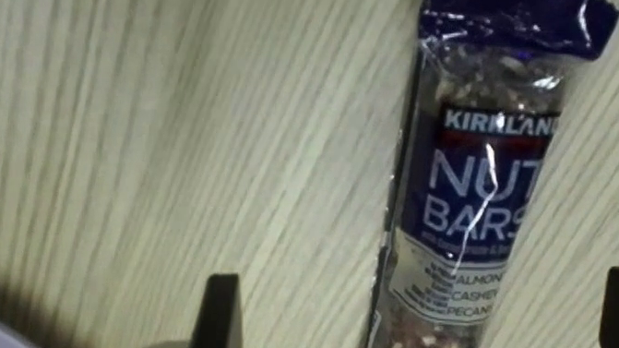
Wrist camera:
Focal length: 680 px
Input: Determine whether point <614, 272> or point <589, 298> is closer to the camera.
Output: point <614, 272>
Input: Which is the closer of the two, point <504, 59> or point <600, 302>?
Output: point <504, 59>
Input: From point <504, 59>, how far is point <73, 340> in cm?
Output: 16.8 cm
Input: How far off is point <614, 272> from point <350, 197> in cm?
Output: 7.8 cm
